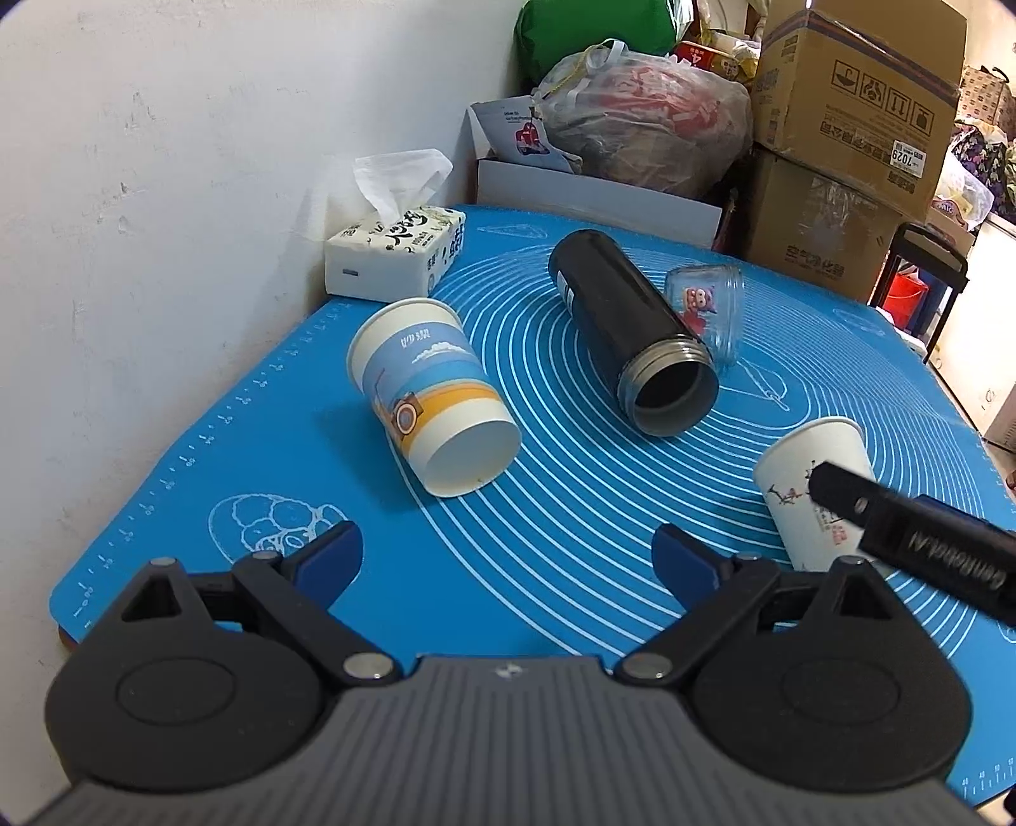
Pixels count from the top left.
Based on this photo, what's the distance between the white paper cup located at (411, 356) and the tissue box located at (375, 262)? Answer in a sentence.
A string stretched from the white paper cup located at (411, 356) to the tissue box located at (375, 262) would measure 6.8 inches.
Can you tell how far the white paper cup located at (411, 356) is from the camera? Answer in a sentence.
The white paper cup located at (411, 356) lies at roughly 8.5 inches from the camera.
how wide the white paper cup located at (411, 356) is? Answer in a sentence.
The white paper cup located at (411, 356) measures 2.1 inches across.
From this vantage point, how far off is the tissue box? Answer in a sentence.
The tissue box appears at a camera distance of 13.8 inches.
